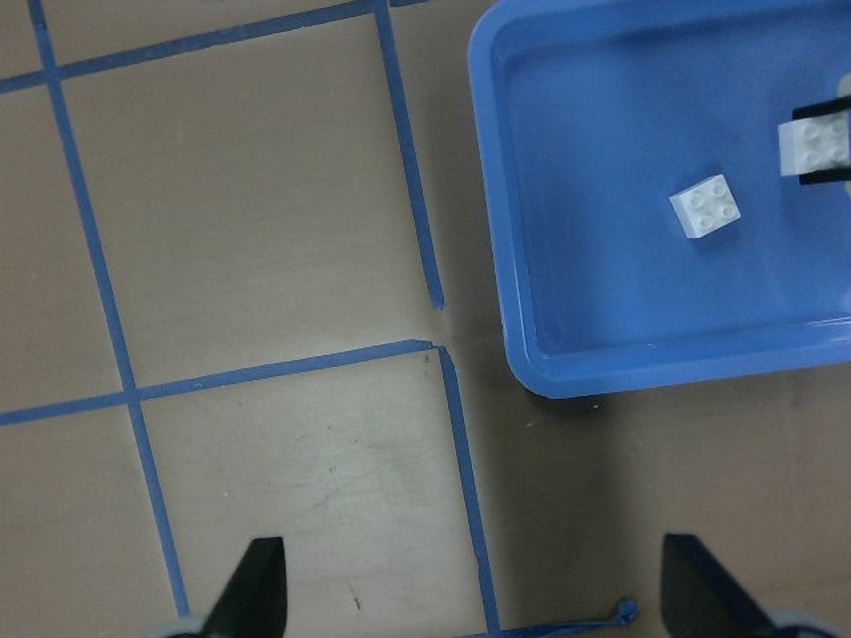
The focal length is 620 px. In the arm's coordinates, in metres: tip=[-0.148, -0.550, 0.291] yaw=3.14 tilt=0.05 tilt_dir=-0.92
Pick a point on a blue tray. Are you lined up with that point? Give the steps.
Blue tray: pixel (613, 105)
Where the gripper would land: (460, 367)
Offset right in the image ≈ 0.111 m
Offset up in the image ≈ 0.184 m
Image right, in the arm's axes = (cos(yaw), sin(yaw)) = (cos(3.14), sin(3.14)) = (-1.000, 0.002)
Image up, in the arm's axes = (-sin(yaw), cos(yaw)) = (-0.002, -1.000)
Move = offset right × image right + offset up × image up = 0.111 × (-1.000, 0.002) + 0.184 × (-0.002, -1.000) = (-0.111, -0.184) m
Goal = tip + move = (-0.148, -0.550) + (-0.111, -0.184) = (-0.259, -0.734) m
Length of the move = √((-0.111)² + (-0.184)²) = 0.215 m
Lined up (within 0.02 m)? 0.215 ≥ 0.02, so no
